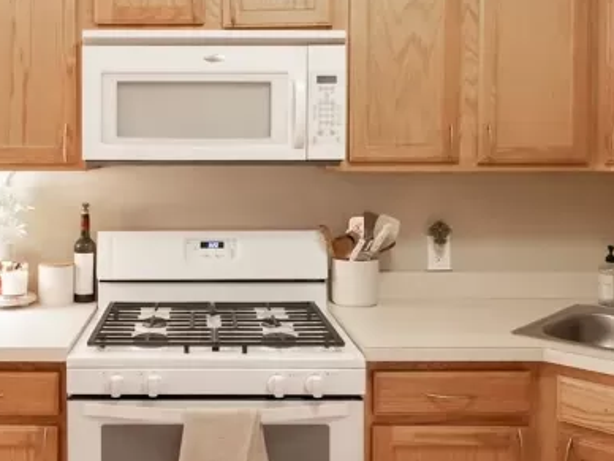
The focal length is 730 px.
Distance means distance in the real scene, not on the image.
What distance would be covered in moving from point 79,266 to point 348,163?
933 millimetres

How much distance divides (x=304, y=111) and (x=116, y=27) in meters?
0.62

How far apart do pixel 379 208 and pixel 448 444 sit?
90 cm

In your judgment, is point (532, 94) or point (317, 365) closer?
point (317, 365)

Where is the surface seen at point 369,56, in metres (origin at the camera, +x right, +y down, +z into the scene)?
(0.18, -0.52, 2.20)

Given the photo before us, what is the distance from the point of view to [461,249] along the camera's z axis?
265 cm

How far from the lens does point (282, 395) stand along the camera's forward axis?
6.09ft

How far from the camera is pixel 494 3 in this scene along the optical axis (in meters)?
2.23

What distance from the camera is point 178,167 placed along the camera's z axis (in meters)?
2.51

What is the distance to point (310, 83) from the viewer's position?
2152 millimetres

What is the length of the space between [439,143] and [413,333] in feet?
1.92

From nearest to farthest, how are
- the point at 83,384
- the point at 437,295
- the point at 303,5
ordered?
the point at 83,384
the point at 303,5
the point at 437,295

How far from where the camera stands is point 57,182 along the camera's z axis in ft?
8.04

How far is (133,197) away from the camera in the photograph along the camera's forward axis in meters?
2.49

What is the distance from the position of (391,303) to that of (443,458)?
65 centimetres

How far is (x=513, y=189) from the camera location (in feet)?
8.72

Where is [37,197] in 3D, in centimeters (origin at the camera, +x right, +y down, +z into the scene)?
(-94, -11, 245)

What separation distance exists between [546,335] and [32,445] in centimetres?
143

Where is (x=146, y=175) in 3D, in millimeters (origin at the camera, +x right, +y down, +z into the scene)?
(-560, -193, 2494)

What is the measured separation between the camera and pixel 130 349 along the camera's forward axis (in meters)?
1.87

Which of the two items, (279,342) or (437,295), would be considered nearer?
(279,342)

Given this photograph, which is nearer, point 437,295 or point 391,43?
point 391,43

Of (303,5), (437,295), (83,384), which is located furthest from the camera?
(437,295)
